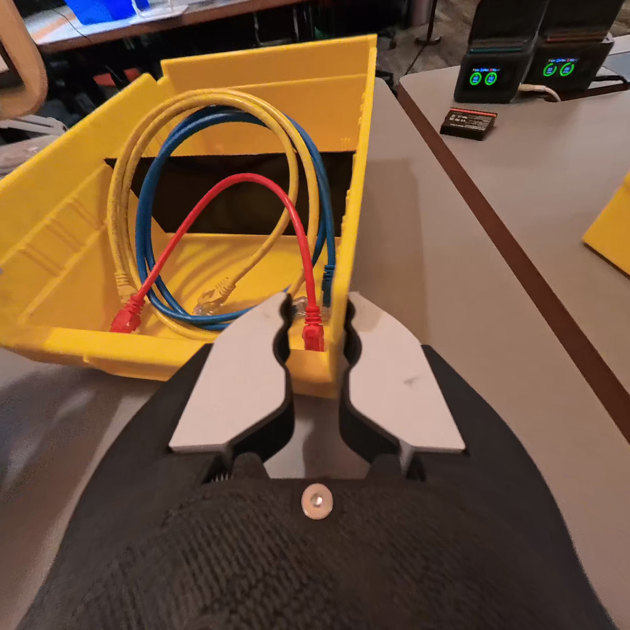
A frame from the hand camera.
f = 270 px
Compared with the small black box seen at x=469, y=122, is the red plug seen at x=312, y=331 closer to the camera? Yes
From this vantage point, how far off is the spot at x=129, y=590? Around 0.041 m
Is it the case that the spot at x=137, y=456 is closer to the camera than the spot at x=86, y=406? Yes
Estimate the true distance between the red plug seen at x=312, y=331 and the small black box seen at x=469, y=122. Around 0.354 m
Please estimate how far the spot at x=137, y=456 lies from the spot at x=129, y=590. Around 0.026 m
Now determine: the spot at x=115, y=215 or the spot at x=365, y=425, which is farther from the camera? The spot at x=115, y=215
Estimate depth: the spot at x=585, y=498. Around 0.130 m
